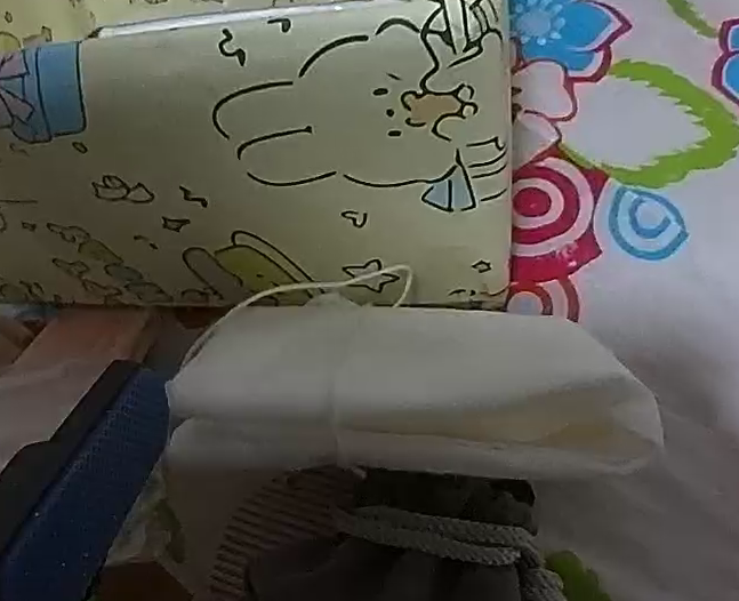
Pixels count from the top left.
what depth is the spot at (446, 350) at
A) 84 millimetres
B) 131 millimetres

B

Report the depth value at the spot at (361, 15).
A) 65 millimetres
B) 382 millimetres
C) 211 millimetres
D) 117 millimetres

D

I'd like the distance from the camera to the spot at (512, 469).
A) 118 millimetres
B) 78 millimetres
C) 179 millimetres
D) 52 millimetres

A

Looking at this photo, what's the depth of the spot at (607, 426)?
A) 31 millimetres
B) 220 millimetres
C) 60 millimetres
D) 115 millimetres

D

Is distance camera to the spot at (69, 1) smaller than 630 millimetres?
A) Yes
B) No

A

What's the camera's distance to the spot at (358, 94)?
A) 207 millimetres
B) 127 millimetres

B

